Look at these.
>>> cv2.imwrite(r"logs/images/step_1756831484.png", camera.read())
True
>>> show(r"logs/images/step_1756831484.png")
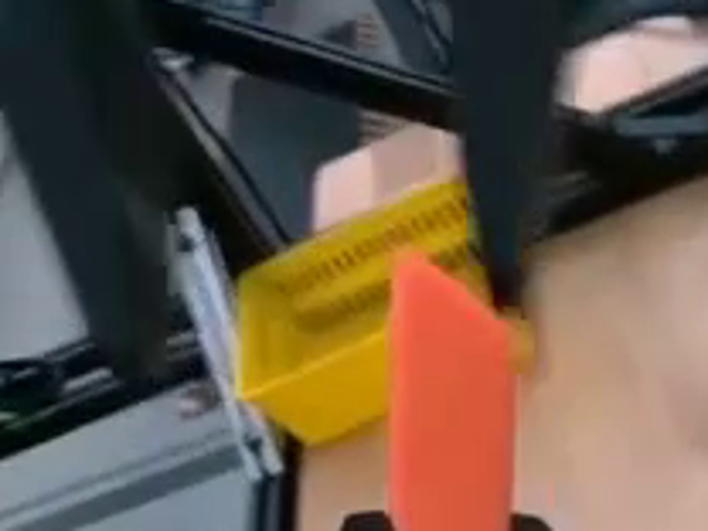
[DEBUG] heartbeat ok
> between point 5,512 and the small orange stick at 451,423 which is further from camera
point 5,512
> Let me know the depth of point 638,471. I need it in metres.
approx. 0.467 m
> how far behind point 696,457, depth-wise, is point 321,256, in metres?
approx. 0.171 m
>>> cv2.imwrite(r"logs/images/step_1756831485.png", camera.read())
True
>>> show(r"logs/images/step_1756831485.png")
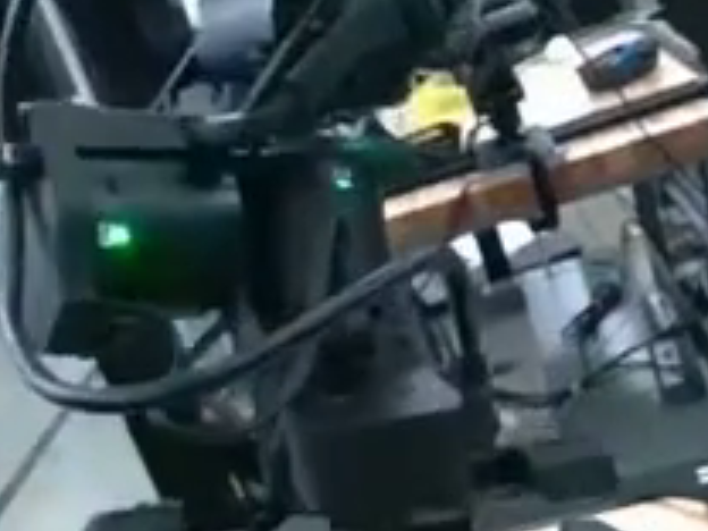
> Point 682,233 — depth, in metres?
approx. 2.896 m
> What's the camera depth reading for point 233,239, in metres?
approx. 0.368 m
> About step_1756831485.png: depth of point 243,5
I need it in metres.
approx. 0.397 m
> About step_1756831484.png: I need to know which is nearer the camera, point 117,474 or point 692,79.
point 692,79
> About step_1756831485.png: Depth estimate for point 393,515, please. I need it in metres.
approx. 0.367 m
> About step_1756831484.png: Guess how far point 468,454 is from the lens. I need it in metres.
approx. 0.097 m
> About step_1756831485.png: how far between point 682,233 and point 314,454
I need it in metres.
approx. 2.685 m
